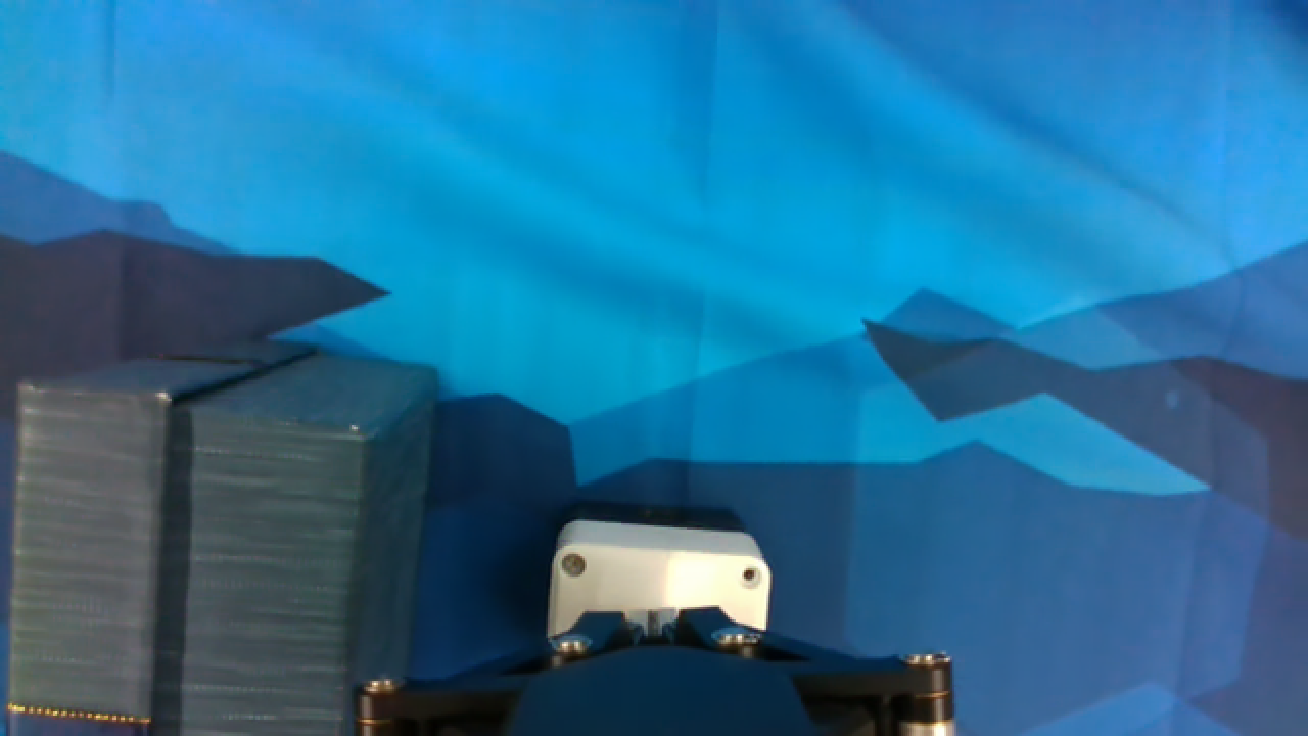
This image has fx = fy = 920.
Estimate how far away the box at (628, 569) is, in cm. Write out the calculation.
Actual size: about 6.9 cm
Edge pixels: (552, 569), (769, 569)
Apparent size = 769 - 552 = 217 px
Distance from the camera = focal length * actual size / apparent size = 920 * 6.9 / 217 = 29.3 cm
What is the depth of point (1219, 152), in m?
0.355
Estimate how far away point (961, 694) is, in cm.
37.5
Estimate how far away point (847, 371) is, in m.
0.358
